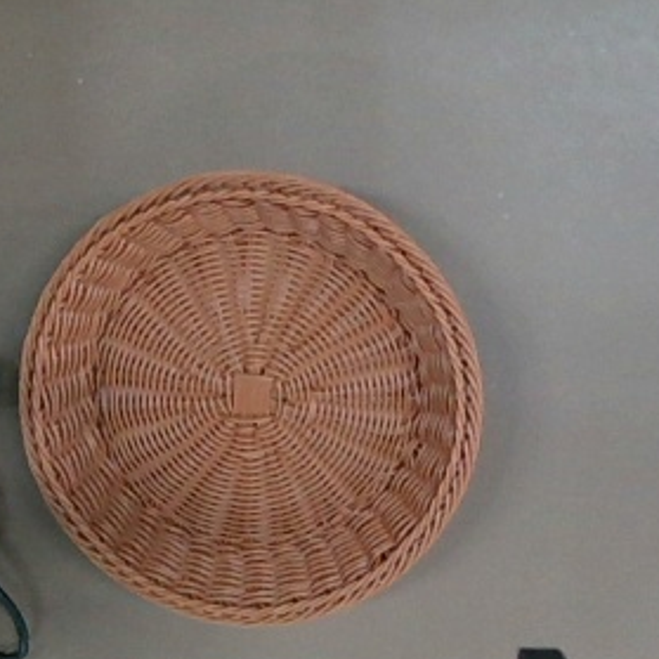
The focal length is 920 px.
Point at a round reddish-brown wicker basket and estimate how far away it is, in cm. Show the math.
Location: (256, 395)
Opposite edges: (22, 397), (480, 397)
Apparent span = 480 - 22 = 458 px
Real span ≈ 28.9 cm
Distance = focal length × real span / apparent span = 920 × 28.9 / 458 = 58.1 cm
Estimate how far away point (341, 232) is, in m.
0.565
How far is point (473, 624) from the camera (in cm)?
65.9
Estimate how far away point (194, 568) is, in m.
0.623
